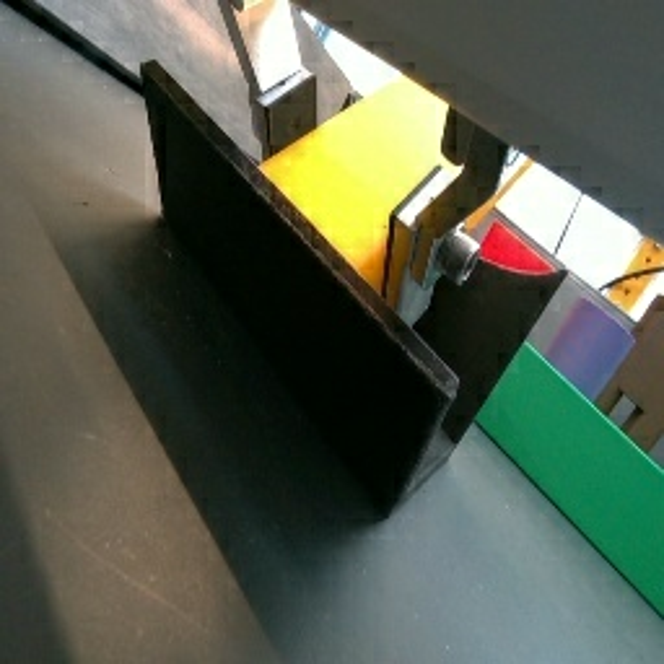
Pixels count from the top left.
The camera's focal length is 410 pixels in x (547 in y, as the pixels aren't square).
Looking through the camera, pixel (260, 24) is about 5 in away.
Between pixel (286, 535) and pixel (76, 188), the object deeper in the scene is pixel (76, 188).
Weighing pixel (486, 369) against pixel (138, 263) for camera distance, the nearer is pixel (138, 263).
